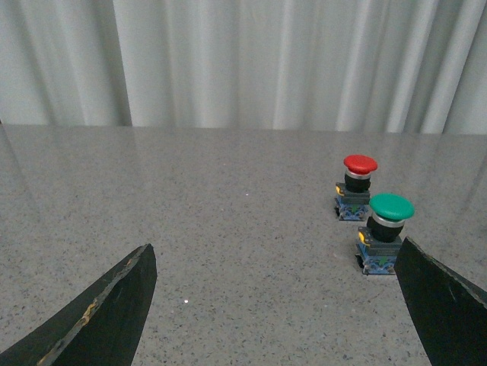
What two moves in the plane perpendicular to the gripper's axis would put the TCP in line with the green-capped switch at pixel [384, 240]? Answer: right 120 millimetres, down 115 millimetres
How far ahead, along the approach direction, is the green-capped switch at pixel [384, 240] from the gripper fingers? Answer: 138 millimetres
